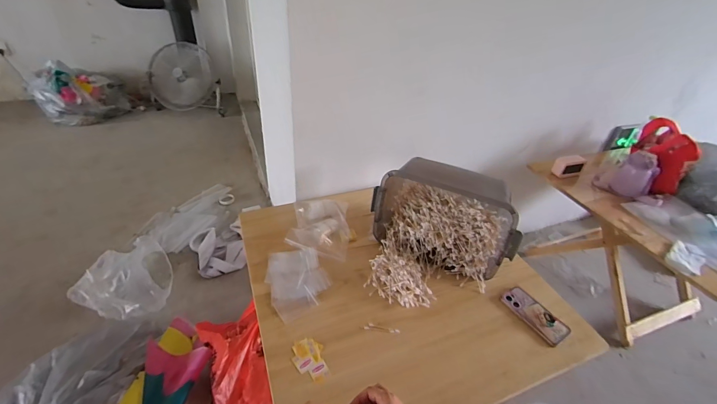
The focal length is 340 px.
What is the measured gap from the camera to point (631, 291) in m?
1.883

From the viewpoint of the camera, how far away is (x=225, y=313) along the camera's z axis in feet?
5.003

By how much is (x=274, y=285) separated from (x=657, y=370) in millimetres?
1673

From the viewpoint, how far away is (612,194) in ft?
4.852

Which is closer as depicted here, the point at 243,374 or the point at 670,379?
the point at 243,374

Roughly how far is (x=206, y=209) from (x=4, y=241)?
95.2 cm

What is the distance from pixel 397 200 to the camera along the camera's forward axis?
1.107 metres

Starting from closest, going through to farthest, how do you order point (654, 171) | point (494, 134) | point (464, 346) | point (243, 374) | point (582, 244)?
point (464, 346) → point (243, 374) → point (654, 171) → point (582, 244) → point (494, 134)

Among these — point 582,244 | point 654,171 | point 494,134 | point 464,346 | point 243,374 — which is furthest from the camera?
point 494,134

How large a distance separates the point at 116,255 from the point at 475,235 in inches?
57.52

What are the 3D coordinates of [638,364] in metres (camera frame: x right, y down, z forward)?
(1.210, 0.700, 1.457)

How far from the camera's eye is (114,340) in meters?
1.109

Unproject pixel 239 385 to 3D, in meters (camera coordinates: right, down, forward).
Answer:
(-0.339, 0.522, 0.962)

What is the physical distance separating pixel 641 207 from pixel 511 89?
87.0 cm

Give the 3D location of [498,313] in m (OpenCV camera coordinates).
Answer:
(0.367, 0.293, 0.888)

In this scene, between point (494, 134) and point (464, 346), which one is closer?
point (464, 346)

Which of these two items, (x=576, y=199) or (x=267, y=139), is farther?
(x=267, y=139)

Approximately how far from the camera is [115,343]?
110.3 centimetres

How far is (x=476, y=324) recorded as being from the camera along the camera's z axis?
857 millimetres

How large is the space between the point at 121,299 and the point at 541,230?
2.328 m

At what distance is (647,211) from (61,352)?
2.165m

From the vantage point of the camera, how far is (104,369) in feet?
3.366

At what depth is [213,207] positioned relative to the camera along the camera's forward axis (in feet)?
6.530
